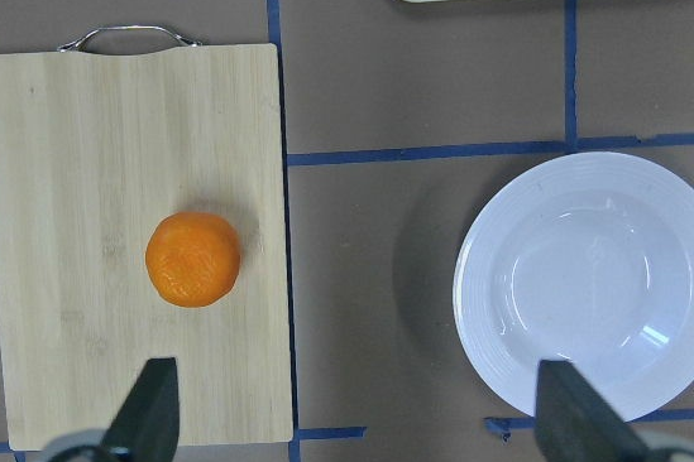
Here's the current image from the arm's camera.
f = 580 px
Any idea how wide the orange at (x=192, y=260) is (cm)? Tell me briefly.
The orange at (x=192, y=260) is approximately 7 cm in width.
